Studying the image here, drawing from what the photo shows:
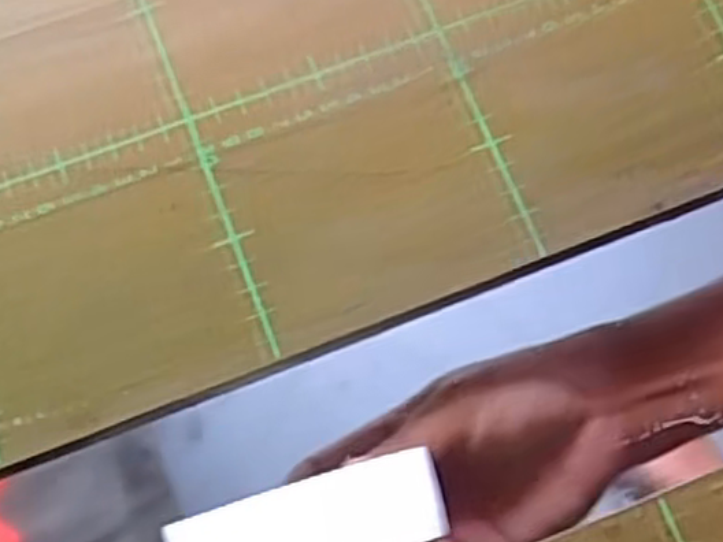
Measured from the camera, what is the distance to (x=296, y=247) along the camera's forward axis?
14.12 inches

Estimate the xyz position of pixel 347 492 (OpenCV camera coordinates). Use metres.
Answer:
(-0.005, 0.076, 0.337)

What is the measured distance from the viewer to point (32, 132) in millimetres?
372

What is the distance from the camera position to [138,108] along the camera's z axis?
1.228 ft

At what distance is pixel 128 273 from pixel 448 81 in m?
0.139

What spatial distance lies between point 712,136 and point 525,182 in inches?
2.90

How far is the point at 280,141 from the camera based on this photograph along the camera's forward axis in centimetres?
37.0

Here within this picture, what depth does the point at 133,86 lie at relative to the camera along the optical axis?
1.235 ft

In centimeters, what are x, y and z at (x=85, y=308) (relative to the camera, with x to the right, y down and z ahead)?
(-9.8, 1.3, 35.1)

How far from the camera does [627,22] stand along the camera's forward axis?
0.384 m

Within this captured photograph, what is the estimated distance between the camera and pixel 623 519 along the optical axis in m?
0.329

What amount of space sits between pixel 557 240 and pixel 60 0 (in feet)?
0.696

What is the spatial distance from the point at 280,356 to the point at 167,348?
3.9cm

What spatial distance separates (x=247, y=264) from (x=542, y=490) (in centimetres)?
14.7

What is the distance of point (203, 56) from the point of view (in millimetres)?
380

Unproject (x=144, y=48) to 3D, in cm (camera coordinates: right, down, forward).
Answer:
(-8.3, -8.5, 38.1)

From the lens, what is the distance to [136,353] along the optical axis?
0.345 m

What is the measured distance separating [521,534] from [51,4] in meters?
0.276
